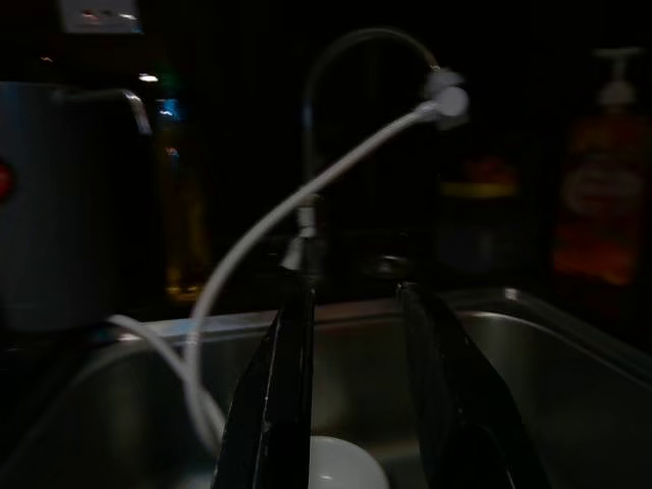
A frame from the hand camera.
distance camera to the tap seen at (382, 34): 16.5 in
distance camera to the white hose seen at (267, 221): 15.5 in
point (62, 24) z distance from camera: 17.8 in
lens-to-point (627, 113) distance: 19.0 in
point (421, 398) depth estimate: 3.2 in
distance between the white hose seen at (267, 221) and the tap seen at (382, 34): 9.0 in
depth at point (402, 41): 16.4 in
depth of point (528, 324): 18.0 in
